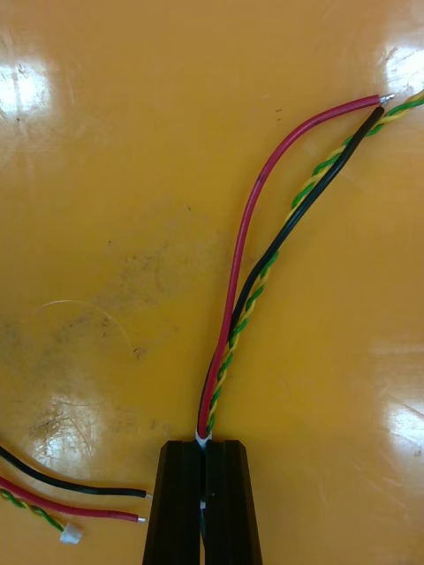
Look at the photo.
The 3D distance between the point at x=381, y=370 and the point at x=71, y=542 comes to 11 cm.
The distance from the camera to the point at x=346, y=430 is 10 cm.
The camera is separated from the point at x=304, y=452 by 10 cm.
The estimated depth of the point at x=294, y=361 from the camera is 9 cm.
